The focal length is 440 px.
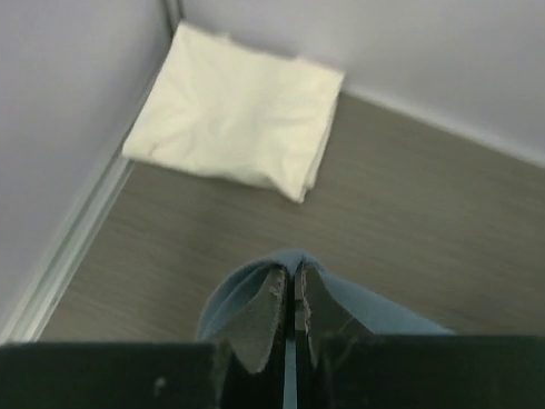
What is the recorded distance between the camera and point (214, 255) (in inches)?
23.29

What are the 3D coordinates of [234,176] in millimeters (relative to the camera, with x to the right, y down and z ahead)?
(-52, -39, 616)

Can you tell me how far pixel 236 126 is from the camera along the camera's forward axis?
63.9 centimetres

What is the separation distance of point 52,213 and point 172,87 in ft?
0.801

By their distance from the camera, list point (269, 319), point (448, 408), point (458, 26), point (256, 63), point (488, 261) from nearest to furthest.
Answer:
1. point (448, 408)
2. point (269, 319)
3. point (458, 26)
4. point (488, 261)
5. point (256, 63)

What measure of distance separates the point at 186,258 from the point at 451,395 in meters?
0.576

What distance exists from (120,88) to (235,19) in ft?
0.659

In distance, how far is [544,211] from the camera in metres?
0.638

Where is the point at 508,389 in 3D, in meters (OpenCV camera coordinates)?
(0.017, 0.014, 0.030)

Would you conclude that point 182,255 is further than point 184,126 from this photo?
No

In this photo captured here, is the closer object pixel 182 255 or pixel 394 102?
pixel 182 255

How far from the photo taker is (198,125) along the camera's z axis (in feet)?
2.100

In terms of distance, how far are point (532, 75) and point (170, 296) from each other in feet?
1.805

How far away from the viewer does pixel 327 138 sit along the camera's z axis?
0.656m

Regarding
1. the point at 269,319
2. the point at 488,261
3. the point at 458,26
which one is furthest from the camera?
the point at 488,261

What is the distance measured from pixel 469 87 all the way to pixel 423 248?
24.0 centimetres

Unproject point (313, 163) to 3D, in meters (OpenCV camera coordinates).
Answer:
(0.059, -0.058, 0.627)

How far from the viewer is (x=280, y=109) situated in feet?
2.134

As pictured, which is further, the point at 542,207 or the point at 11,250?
the point at 542,207

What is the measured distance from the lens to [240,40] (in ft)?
2.340

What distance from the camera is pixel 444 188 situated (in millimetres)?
644

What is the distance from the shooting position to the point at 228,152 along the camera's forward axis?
621 mm

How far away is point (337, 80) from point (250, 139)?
0.171 meters
